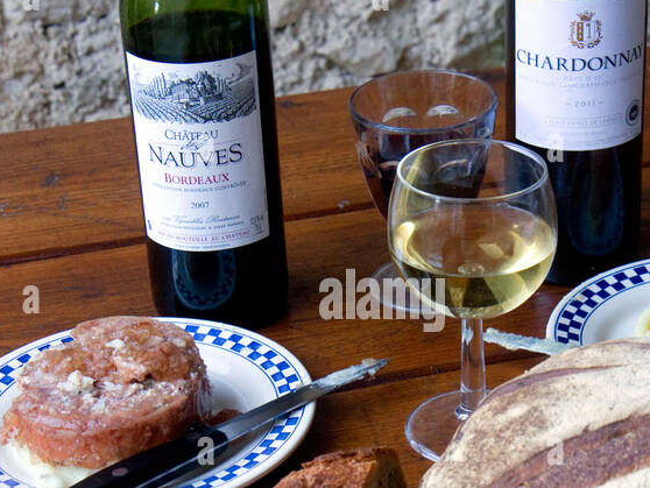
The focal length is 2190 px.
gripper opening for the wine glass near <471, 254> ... 7.3 centimetres
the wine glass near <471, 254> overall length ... 14.7 centimetres
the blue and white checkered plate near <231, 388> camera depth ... 107.7 centimetres
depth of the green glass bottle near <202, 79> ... 104.2 centimetres
